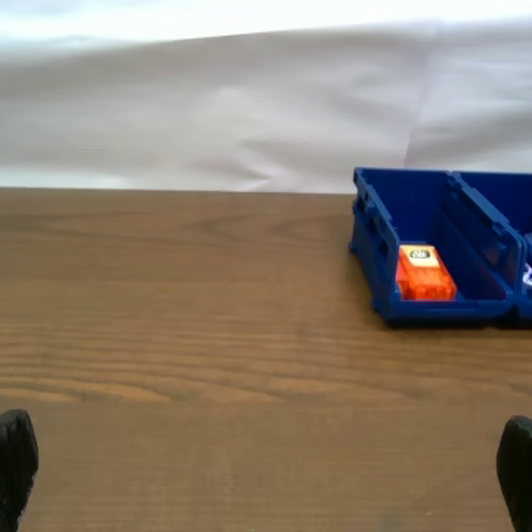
how far is the hand from the orange candy @ (x=424, y=272) at the finger tips
(Unit: millimeters) -> 337 millimetres
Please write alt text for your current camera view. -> Blue plastic bins, one holding a small orange item, on a wood-grain table against a pale backdrop.
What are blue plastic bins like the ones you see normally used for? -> They are normally used for storing, sorting or carrying small items.
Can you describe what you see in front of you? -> I see a brown wood-grain tabletop with a pale, slightly wrinkled sheet behind it. On the right are two blue plastic bins side by side, and the left one holds a small orange item with a pale yellow label. Dark gripper tips show at the lower left and right edges.
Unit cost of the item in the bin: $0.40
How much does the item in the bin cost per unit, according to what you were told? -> It costs $0.40 per unit.
